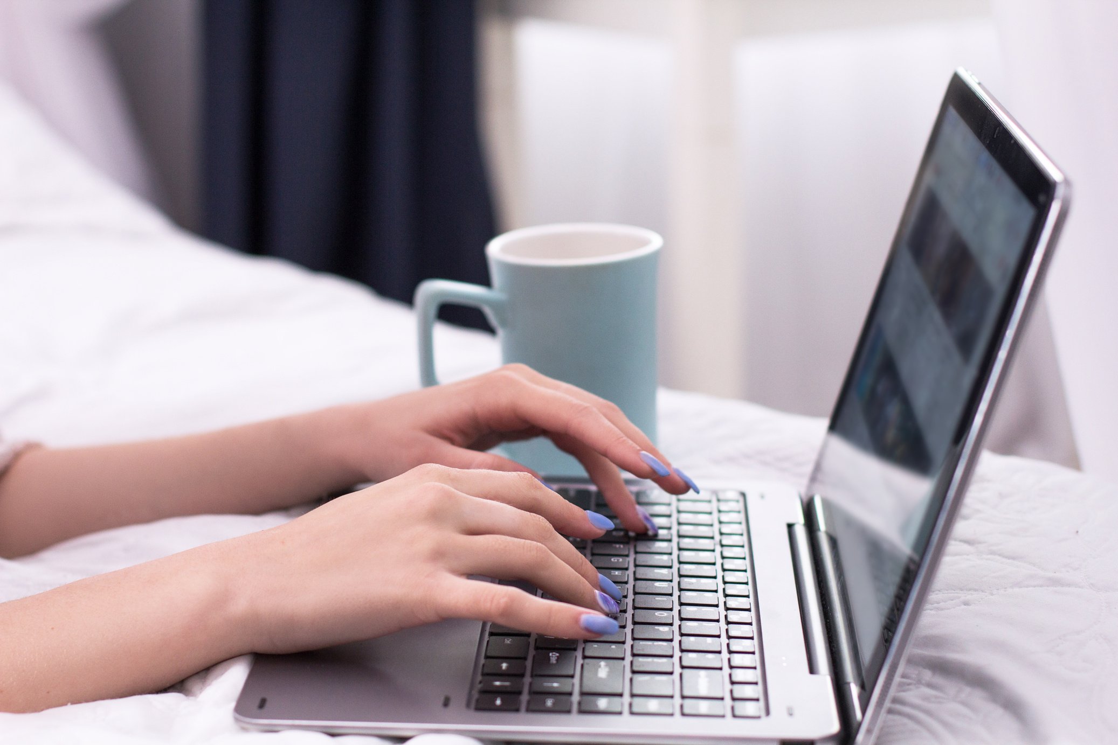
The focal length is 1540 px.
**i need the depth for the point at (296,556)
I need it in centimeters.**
roughly 55.7 centimeters

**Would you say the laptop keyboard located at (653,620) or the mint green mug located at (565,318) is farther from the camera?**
the mint green mug

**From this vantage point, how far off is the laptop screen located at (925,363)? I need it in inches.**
roughly 21.8 inches

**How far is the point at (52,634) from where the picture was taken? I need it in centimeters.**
roughly 54.8 centimeters

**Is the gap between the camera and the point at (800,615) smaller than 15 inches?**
no

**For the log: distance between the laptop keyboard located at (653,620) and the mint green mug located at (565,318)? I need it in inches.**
roughly 6.6 inches

